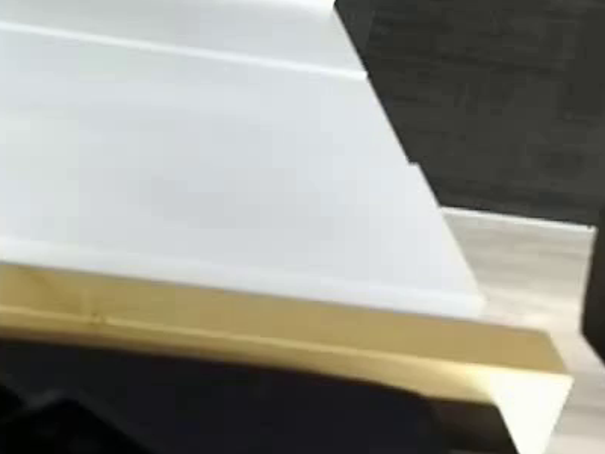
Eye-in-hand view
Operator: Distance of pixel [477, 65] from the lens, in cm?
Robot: 148.1 centimeters.
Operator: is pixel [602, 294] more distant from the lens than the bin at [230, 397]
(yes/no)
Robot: No.
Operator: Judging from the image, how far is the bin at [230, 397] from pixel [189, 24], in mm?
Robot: 424 millimeters.
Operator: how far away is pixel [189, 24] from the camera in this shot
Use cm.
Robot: 84.7 centimeters.
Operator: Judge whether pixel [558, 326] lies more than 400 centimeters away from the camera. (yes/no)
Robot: No.
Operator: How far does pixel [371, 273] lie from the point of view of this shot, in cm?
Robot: 59.2 centimeters.
